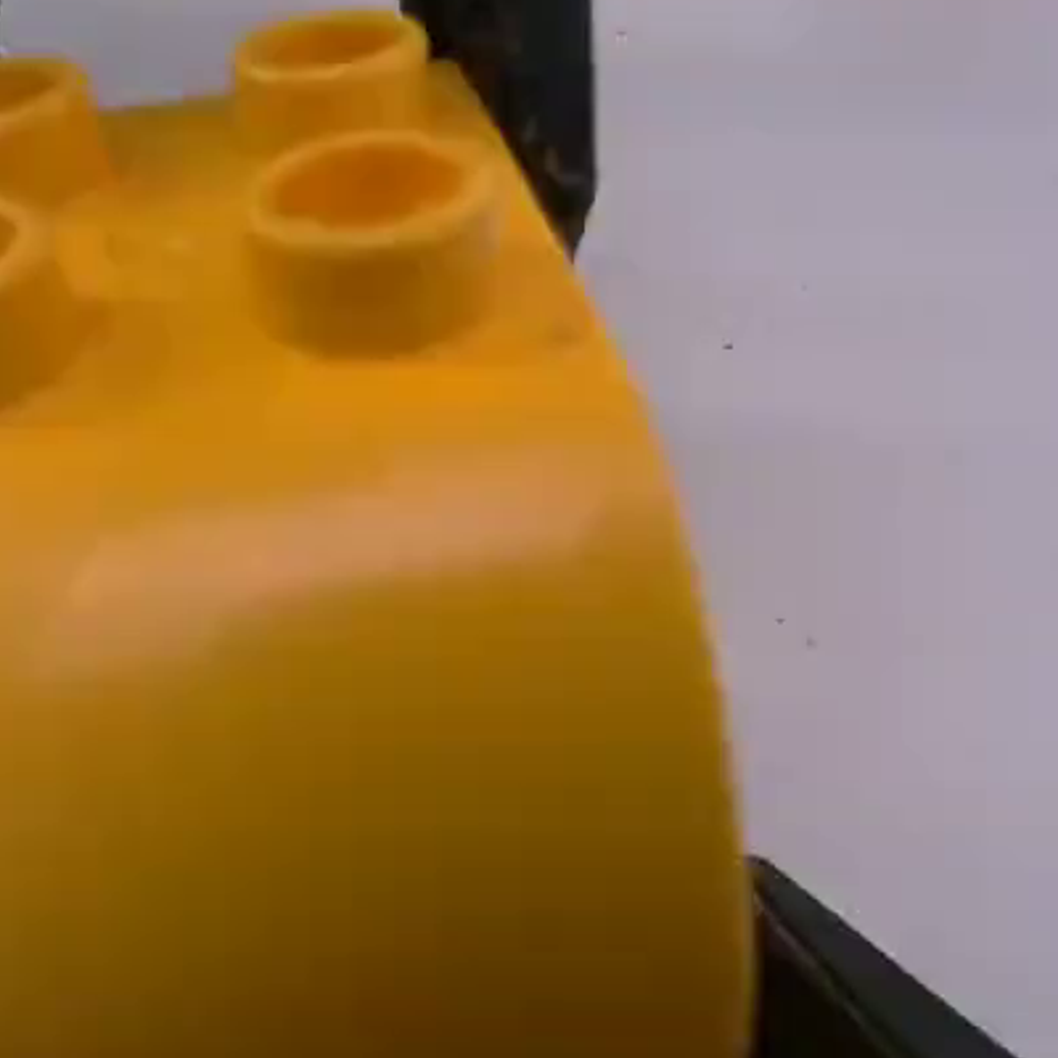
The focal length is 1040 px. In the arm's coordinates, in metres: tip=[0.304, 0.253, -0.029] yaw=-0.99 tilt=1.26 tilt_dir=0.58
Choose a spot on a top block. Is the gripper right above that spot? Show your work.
Top block: at (194, 768)
Spot straight below the gripper: (404, 921)
Offset right in the picture ≈ -0.007 m
Offset up in the picture ≈ -0.023 m, ignoring height (the point only appears above the landing spot because of the viewpoint)
Picture right, in the arm's axes = (cos(yaw), sin(yaw)) = (cos(-0.99), sin(-0.99)) = (0.549, -0.836)
Picture up, in the arm's axes = (-sin(yaw), cos(yaw)) = (0.836, 0.549)
Move = offset right × picture right + offset up × picture up = -0.007 × (0.549, -0.836) + (-0.023) × (0.836, 0.549) = (-0.023, -0.007) m
Target = tip + move = (0.304, 0.253) + (-0.023, -0.007) = (0.281, 0.246) m
Distance to move = √((-0.023)² + (-0.007)²) = 0.024 m
Lined up (within 0.02 m)? 0.024 ≥ 0.02, so no
